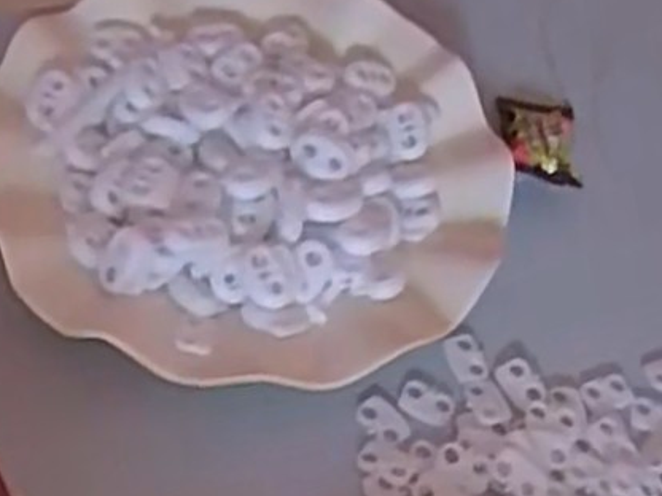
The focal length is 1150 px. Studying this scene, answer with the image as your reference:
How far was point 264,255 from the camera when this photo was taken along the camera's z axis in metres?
0.372

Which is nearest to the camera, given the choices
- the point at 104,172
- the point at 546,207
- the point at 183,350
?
the point at 183,350

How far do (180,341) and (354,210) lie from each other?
0.078m

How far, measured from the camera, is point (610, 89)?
19.51 inches

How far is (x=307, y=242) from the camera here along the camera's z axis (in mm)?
384

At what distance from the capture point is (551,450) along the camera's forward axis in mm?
377

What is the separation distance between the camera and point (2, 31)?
42.6 cm

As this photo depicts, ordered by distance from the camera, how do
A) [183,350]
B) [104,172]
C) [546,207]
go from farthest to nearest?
[546,207]
[104,172]
[183,350]

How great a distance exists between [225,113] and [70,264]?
0.081m

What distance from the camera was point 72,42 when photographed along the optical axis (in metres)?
0.413

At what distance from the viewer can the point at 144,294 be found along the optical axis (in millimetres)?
368

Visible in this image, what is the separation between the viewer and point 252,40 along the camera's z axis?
1.435ft

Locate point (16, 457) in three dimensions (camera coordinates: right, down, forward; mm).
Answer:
(-100, 67, 362)

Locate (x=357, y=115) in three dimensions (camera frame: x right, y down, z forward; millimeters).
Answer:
(10, -49, 424)

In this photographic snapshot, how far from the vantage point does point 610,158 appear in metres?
0.482

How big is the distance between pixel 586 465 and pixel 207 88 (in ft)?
0.610

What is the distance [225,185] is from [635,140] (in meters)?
0.194

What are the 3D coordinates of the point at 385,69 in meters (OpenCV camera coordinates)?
(0.021, -0.069, 0.448)

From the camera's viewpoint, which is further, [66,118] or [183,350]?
[66,118]

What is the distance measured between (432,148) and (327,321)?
9.1 centimetres

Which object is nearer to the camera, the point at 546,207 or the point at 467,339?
the point at 467,339

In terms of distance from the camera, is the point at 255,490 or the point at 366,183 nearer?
the point at 255,490

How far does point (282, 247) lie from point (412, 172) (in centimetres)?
7.0
